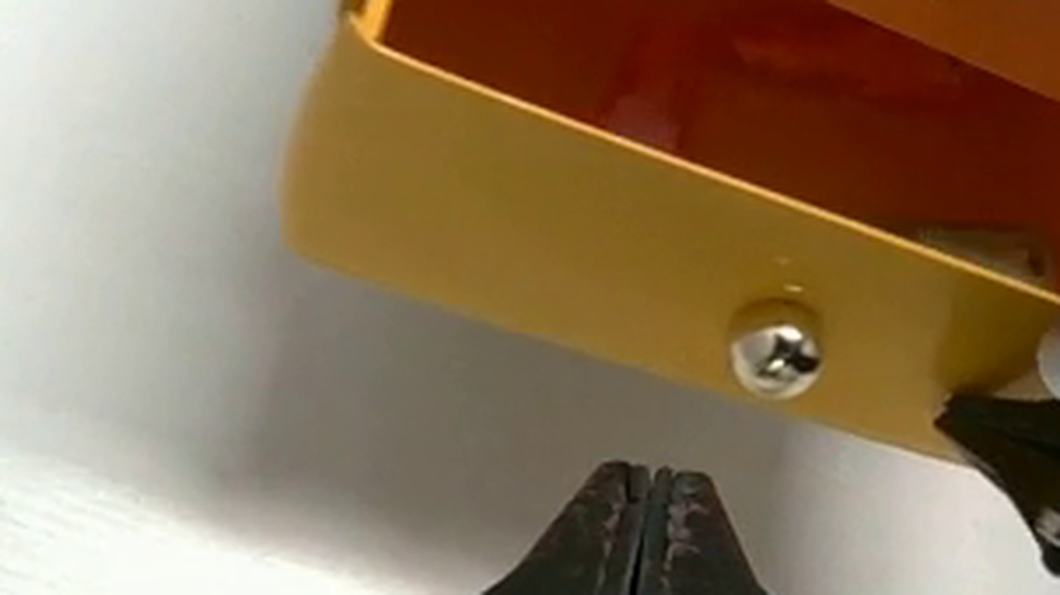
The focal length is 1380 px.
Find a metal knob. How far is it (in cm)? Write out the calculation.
Location: (778, 334)
Edges: (774, 306), (774, 400)
Size in the image = 400 − 306 = 94 px
Physical size ≈ 2.2 cm
Depth = focal length × physical size ÷ size in the image = 1380 × 2.2 ÷ 94 = 32.3 cm
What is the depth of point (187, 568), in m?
0.373
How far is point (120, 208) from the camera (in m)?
0.409
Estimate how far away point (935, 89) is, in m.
0.389
